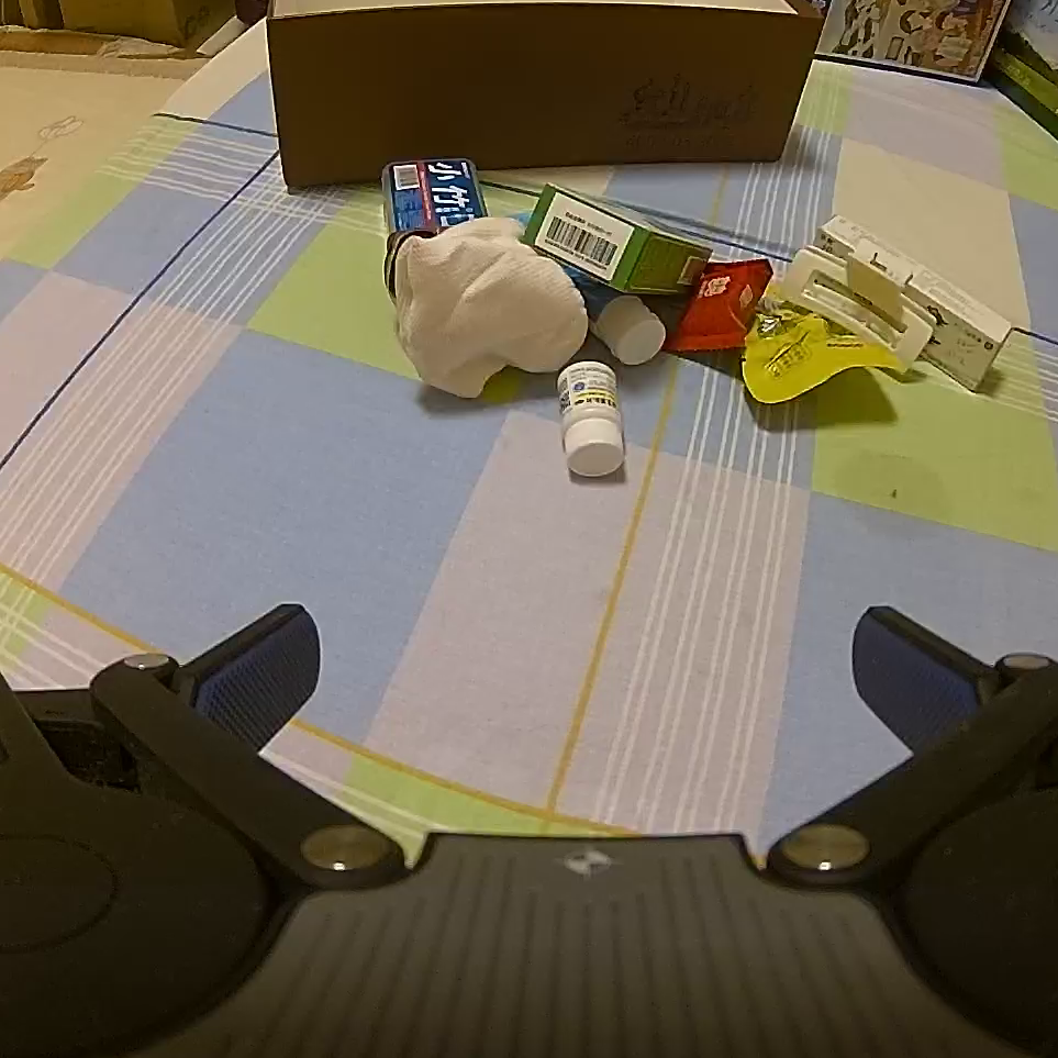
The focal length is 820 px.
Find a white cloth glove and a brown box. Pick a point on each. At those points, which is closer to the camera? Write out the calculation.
White cloth glove: at (481, 303), depth ≈ 34.3 cm
Brown box: at (499, 31), depth ≈ 42.1 cm
Compare the depths: 34.3 < 42.1
Answer: white cloth glove
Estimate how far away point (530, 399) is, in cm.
38.7
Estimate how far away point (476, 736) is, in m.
0.28
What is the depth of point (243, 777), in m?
0.07
